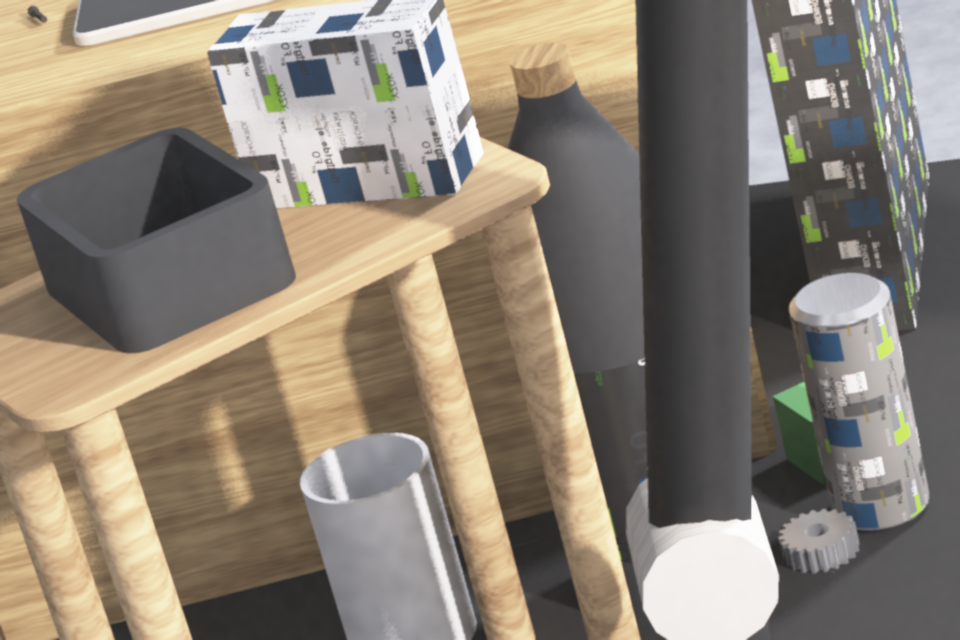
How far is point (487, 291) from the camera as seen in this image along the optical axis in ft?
5.425

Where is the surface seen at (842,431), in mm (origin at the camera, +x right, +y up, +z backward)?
(191, -59, -1587)

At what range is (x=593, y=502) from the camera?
143.8 centimetres

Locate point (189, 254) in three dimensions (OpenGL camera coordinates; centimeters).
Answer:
(-12.6, 2.8, -130.4)

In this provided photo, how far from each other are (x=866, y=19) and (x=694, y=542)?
55.8 centimetres

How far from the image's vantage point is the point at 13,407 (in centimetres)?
129.1

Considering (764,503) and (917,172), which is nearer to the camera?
(764,503)

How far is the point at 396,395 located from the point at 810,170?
287 mm

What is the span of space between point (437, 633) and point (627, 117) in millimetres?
294

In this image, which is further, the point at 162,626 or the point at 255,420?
the point at 255,420

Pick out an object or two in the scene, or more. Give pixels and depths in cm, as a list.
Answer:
- gear (819, 541): 159.5 cm
- mug (387, 541): 156.6 cm

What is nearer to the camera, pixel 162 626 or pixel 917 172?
pixel 162 626

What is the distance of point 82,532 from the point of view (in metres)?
1.693

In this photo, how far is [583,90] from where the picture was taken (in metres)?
1.608

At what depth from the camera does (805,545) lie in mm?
1595

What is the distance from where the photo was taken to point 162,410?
5.463ft

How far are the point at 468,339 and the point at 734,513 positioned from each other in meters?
0.387

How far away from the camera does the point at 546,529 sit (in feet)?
5.576
